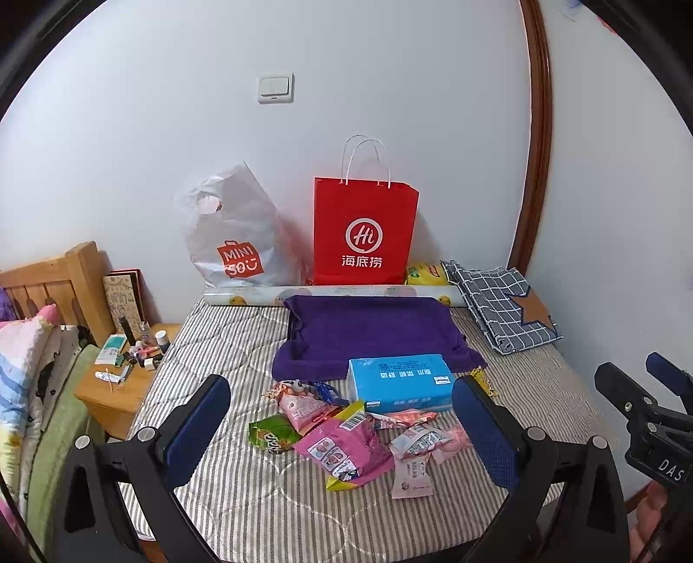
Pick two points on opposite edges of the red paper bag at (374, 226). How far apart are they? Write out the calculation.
Actual span: about 22.5 cm
Endpoints: (314, 226), (413, 227)
Span in the image = sqrt((413 - 314)^2 + (227 - 226)^2) = 99 px
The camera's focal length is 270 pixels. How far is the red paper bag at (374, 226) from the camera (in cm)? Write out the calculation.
Distance = focal length * actual span / span in the image = 270 * 22.5 / 99 = 61.4 cm
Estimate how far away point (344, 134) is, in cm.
57.2
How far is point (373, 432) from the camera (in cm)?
29.4
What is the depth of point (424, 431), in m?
0.312
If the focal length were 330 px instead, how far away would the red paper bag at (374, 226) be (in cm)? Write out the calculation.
Distance = focal length * actual span / span in the image = 330 * 22.5 / 99 = 75.0 cm
